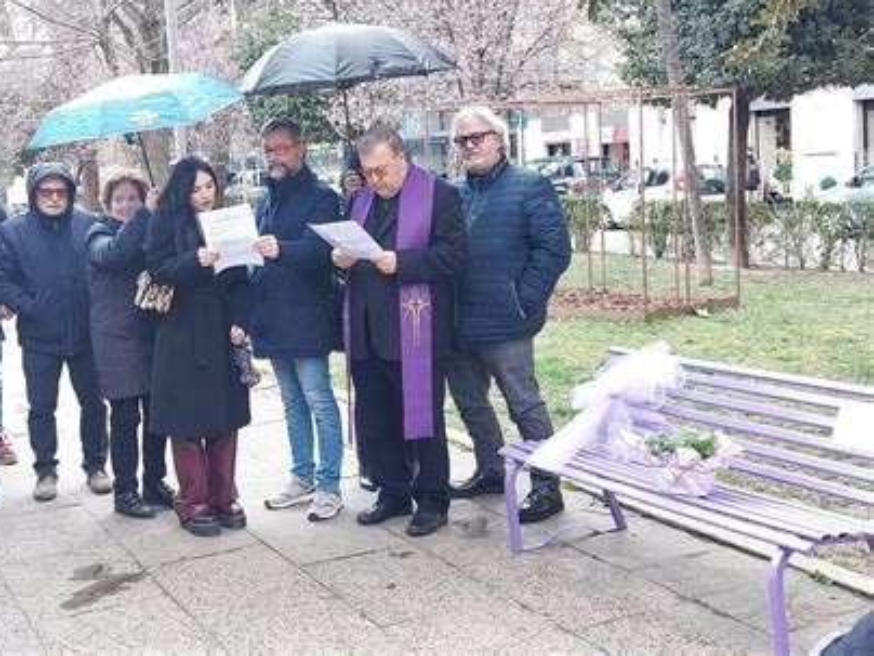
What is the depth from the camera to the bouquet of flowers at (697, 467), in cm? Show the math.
Opposite edges: (645, 450), (740, 450)
Actual size across the view ≈ 31.9 cm
Apparent size = 740 - 645 = 95 px
Focal length ≈ 1110 px
Distance from the camera = focal length · actual size / apparent size = 1110 · 31.9 / 95 = 372.7 cm
